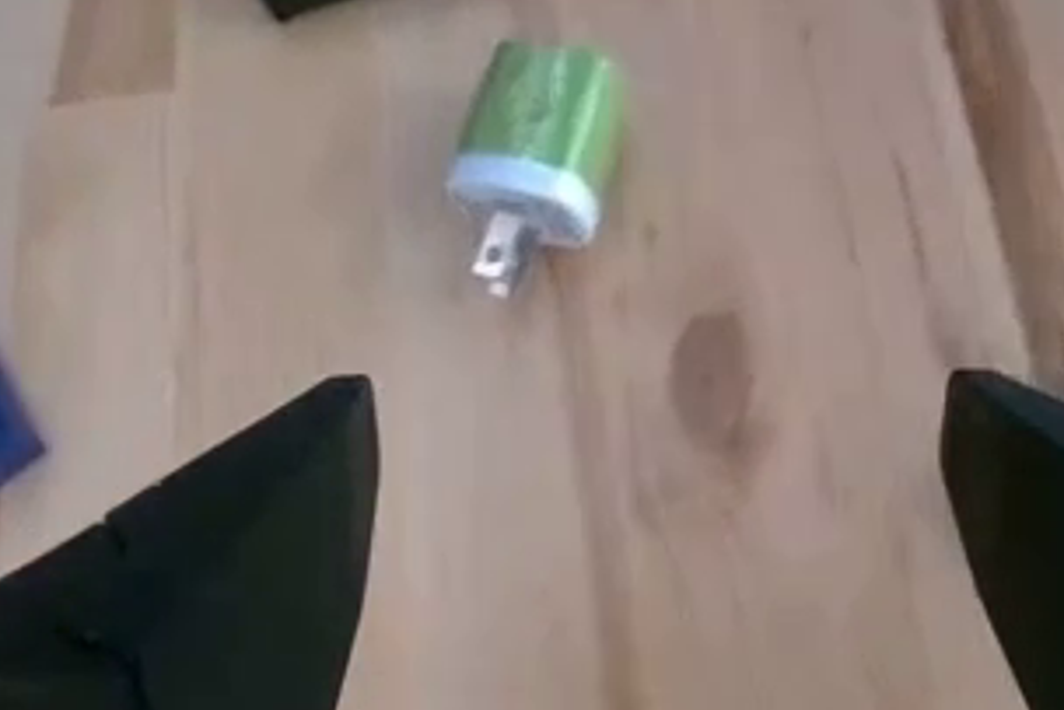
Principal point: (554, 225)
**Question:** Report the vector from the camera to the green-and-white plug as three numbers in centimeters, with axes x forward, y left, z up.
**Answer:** (22.9, 0.6, 1.5)

